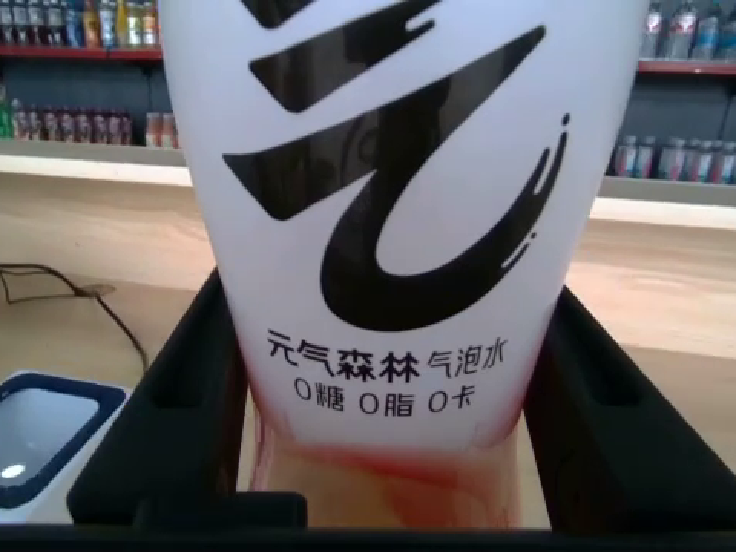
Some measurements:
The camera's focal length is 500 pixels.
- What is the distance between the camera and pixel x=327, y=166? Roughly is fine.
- It's 6 centimetres away.
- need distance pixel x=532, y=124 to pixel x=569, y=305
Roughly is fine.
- ~5 centimetres
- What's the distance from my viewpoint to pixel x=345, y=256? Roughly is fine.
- 7 centimetres from the camera.
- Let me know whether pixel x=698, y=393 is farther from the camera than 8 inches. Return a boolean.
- True
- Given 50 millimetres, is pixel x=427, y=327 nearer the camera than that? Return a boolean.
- False
